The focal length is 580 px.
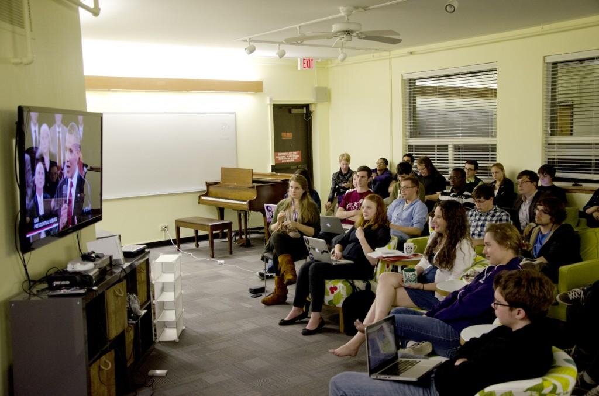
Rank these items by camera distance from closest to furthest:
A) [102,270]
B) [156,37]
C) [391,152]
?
[102,270] < [156,37] < [391,152]

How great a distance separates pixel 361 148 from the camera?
34.9 feet

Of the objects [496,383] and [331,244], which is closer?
[496,383]

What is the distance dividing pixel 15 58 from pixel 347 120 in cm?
781

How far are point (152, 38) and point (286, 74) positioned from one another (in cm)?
332

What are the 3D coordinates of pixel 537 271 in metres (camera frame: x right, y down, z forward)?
(1.09, 0.34, 2.66)

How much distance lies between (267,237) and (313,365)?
14.2ft

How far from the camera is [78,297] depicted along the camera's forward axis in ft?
11.0

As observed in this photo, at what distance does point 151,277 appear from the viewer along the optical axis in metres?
5.08

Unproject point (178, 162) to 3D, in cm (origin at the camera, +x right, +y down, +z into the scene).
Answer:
(-201, -60, 963)

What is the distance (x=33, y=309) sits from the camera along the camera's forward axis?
11.1 feet

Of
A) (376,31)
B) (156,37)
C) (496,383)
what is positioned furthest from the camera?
(156,37)

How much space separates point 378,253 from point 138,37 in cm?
493

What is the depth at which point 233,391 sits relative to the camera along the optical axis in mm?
4039

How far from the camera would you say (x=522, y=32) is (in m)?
7.99

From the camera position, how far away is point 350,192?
23.4ft

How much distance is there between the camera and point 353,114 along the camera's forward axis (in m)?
10.8

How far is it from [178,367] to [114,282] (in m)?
0.95

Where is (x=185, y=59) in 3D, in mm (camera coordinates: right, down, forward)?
(-1868, -2269, 9484)

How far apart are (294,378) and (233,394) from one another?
0.47 m

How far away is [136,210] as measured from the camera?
923 centimetres

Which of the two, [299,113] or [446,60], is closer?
[446,60]

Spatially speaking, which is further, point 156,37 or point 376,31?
point 156,37
